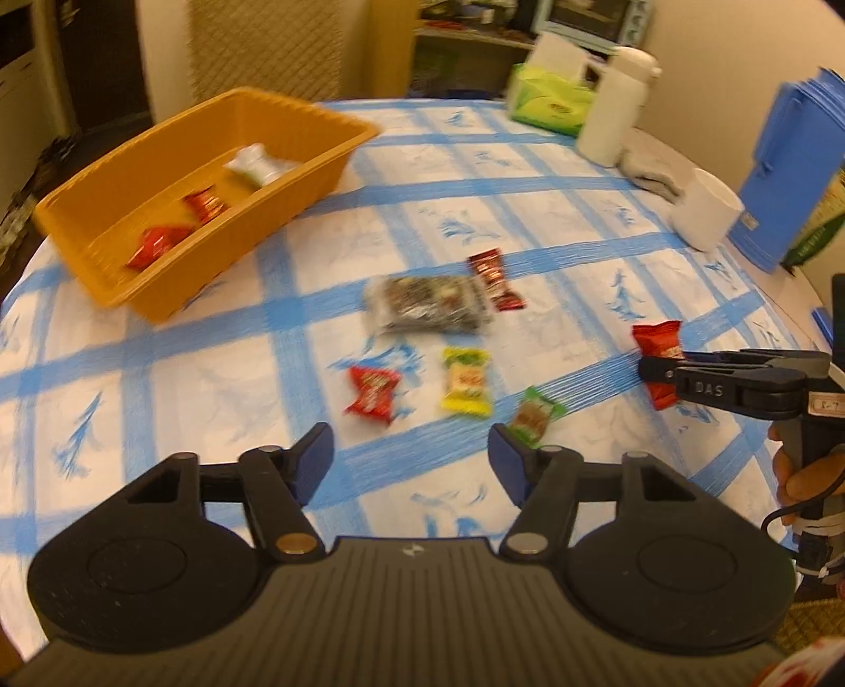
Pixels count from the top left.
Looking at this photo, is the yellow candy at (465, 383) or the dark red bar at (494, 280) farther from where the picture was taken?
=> My answer is the dark red bar.
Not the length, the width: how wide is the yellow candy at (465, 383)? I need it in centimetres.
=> Close to 2.6 centimetres.
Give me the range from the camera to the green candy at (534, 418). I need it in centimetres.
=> It's about 22.7 centimetres away.
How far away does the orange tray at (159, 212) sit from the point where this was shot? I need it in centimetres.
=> That's 31.5 centimetres.
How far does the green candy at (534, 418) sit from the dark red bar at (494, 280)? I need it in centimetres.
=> 11.3 centimetres
